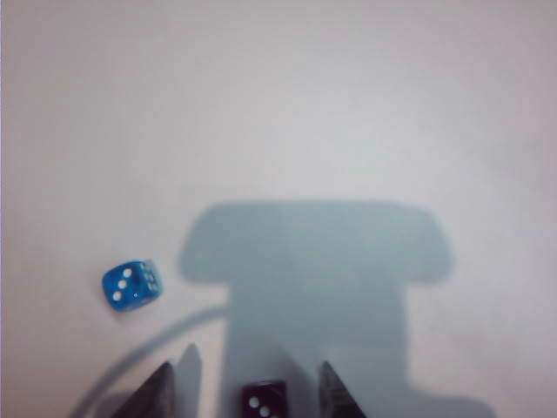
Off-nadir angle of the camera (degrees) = 16
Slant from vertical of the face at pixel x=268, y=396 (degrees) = 79
